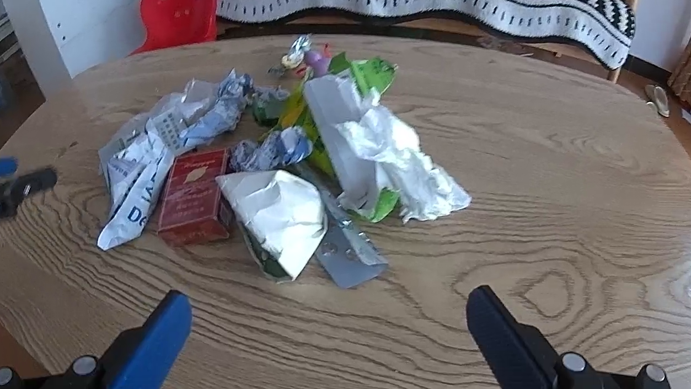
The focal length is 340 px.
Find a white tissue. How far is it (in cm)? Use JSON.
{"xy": [378, 137], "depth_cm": 21.1}
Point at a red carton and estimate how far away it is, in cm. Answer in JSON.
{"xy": [194, 214], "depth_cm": 24.2}
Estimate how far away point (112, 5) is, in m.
1.139
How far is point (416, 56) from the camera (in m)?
0.423
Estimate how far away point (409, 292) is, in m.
0.215
